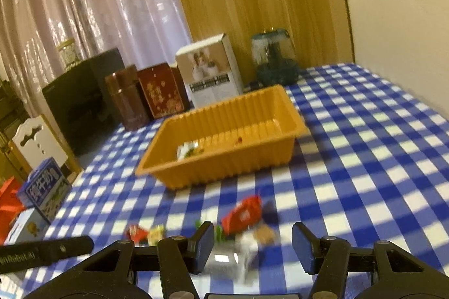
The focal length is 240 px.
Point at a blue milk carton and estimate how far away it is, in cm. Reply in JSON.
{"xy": [47, 189], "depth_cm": 72.6}
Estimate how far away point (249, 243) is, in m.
0.284
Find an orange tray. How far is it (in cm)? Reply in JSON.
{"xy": [221, 168], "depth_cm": 38.3}
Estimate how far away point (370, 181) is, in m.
0.312
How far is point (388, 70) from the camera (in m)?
0.558
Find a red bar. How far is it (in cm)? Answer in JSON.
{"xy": [242, 215], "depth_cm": 29.1}
